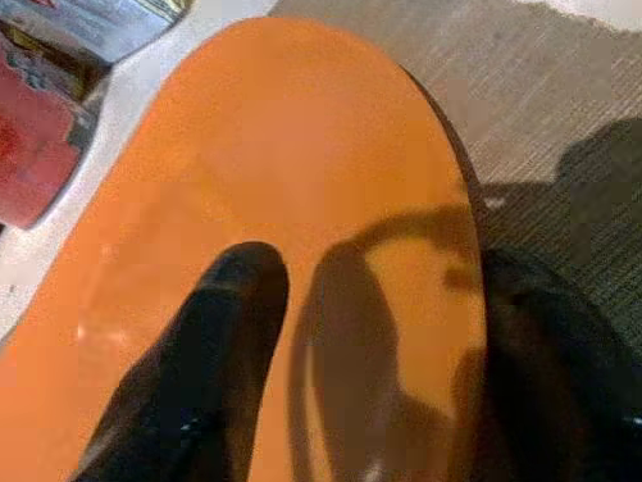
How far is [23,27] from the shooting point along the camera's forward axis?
356 millimetres

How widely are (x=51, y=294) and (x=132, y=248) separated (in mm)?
49

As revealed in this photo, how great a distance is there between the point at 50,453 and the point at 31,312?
6.8 centimetres

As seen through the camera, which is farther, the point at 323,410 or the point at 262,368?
the point at 323,410

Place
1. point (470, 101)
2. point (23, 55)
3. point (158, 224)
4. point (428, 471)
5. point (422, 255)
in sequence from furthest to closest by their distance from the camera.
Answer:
point (23, 55) → point (158, 224) → point (470, 101) → point (422, 255) → point (428, 471)

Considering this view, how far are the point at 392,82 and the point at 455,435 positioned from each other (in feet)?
0.284

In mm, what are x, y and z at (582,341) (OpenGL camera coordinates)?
(35, -13, -69)

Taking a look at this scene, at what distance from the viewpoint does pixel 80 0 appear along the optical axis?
308 millimetres

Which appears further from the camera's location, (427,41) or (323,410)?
(427,41)

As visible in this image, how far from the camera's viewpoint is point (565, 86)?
0.368ft

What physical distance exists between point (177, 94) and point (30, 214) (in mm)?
194

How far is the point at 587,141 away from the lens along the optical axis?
0.103 m

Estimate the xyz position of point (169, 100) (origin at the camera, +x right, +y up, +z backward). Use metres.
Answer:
(-0.062, 0.058, -0.212)

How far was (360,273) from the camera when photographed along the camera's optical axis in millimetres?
119

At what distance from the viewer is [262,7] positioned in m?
0.249

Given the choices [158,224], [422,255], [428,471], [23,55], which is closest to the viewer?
[428,471]

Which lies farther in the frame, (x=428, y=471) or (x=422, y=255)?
(x=422, y=255)

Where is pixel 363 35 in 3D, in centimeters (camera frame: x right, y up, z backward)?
(1.4, 6.8, -16.9)

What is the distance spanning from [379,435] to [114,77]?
349 millimetres

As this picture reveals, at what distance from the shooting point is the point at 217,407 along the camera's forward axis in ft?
0.199

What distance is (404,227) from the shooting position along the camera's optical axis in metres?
0.111

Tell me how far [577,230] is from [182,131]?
6.34 inches

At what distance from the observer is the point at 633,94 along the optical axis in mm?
101
